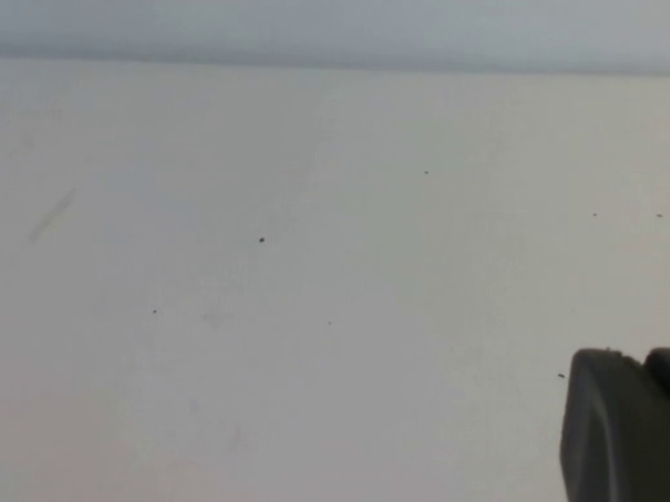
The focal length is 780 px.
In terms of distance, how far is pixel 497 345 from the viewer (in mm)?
413

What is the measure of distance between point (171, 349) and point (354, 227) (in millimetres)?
156

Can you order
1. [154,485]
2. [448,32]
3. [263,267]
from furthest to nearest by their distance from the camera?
[448,32]
[263,267]
[154,485]

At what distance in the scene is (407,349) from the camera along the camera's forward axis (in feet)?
1.352

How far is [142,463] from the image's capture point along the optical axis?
13.83 inches

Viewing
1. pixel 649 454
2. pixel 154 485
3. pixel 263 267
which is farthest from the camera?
pixel 263 267

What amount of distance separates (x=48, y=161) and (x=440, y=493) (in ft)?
1.359

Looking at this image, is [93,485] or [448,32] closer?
[93,485]

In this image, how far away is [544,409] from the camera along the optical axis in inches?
14.72

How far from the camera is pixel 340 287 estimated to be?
459 mm

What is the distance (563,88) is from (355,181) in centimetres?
25.6

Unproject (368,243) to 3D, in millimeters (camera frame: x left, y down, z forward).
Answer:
(-22, -5, 498)

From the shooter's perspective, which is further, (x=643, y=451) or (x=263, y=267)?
(x=263, y=267)

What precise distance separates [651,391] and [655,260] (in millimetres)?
413

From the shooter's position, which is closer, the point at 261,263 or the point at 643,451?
the point at 643,451

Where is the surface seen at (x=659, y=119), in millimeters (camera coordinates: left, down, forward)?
(-266, -108, 644)

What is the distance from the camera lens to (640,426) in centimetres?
8.5

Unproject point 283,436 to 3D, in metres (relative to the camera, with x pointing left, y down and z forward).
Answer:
(0.024, 0.086, 0.363)

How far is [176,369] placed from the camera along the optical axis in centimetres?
40.2

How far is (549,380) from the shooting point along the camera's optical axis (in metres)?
0.391

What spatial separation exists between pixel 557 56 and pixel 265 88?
10.55 inches

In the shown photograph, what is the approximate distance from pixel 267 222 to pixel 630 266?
9.06 inches

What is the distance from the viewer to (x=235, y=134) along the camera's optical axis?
638mm
